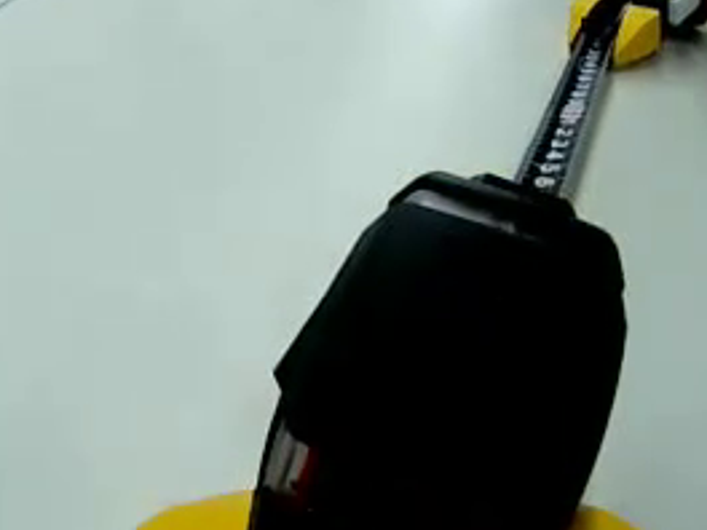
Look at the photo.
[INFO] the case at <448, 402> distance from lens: 63 mm
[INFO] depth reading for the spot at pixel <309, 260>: 183 mm
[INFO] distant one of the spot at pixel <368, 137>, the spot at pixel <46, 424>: the spot at pixel <368, 137>
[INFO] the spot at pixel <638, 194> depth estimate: 221 mm
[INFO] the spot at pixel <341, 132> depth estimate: 233 mm
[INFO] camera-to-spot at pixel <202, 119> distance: 235 mm
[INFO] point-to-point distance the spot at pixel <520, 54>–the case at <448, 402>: 291 mm
